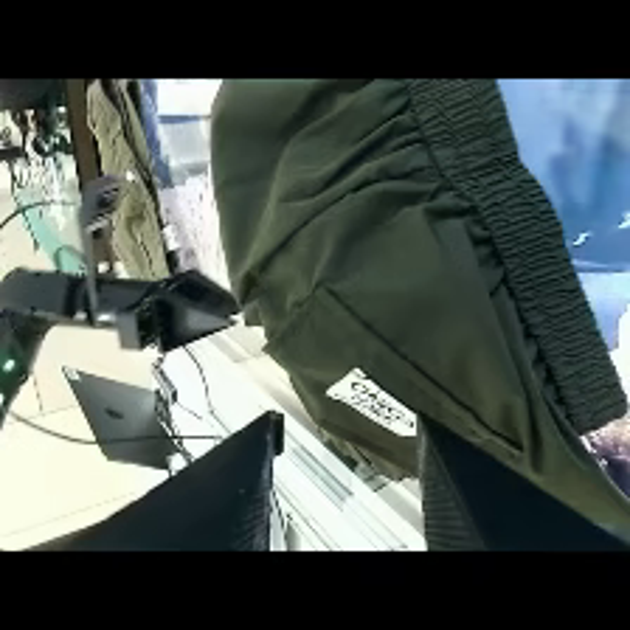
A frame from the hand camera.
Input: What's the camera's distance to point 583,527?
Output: Looks like 10.3 centimetres.
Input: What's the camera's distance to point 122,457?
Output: Looks like 113.8 centimetres.
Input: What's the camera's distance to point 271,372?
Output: Looks like 70.5 centimetres.
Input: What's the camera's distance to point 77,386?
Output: Looks like 125.4 centimetres.
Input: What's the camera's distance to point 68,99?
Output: Looks like 106.2 centimetres.
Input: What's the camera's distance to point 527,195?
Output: Looks like 35.7 centimetres.
